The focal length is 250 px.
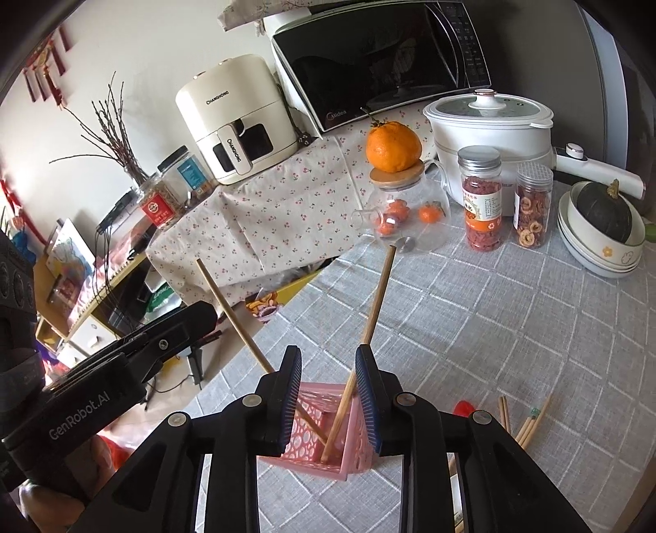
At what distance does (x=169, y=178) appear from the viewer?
49.2 cm

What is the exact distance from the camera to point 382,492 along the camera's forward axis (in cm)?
18.9

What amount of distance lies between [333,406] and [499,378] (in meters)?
0.181

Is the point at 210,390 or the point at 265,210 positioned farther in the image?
the point at 265,210

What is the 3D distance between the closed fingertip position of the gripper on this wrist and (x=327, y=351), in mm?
204

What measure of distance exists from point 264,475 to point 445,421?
28.1cm

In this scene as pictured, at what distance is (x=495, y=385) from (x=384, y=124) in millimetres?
343

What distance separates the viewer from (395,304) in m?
0.334

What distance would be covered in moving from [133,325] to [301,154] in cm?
83.1

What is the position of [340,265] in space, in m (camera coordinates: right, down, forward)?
(0.018, -0.039, 0.427)

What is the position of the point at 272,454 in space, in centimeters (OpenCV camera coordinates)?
(-1.7, 4.9, 6.2)

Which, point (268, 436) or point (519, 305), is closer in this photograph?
point (268, 436)

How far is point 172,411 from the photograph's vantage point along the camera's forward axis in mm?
711

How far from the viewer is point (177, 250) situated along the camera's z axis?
585mm

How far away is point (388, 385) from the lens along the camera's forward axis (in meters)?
0.089

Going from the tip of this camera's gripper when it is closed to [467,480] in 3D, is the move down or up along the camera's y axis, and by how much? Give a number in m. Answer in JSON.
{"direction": "down", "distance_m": 0.018}

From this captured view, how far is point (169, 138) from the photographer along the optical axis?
60.3cm

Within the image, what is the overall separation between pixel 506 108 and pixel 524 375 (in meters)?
0.383

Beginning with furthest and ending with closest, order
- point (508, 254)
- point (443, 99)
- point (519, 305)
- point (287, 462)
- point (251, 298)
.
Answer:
point (251, 298), point (443, 99), point (508, 254), point (519, 305), point (287, 462)

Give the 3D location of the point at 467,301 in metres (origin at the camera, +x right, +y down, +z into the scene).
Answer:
(0.175, 0.017, 0.288)

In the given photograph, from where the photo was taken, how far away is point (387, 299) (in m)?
0.345

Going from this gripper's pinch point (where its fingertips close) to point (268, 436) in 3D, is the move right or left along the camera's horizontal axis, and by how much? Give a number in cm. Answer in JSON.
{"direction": "left", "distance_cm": 1.9}

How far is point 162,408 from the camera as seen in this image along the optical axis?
74.0cm

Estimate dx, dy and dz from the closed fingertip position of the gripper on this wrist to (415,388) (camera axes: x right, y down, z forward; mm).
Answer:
(93, 74, 122)

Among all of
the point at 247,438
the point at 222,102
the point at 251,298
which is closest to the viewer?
the point at 247,438

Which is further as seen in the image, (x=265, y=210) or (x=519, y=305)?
(x=265, y=210)

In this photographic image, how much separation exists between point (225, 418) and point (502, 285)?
0.337 meters
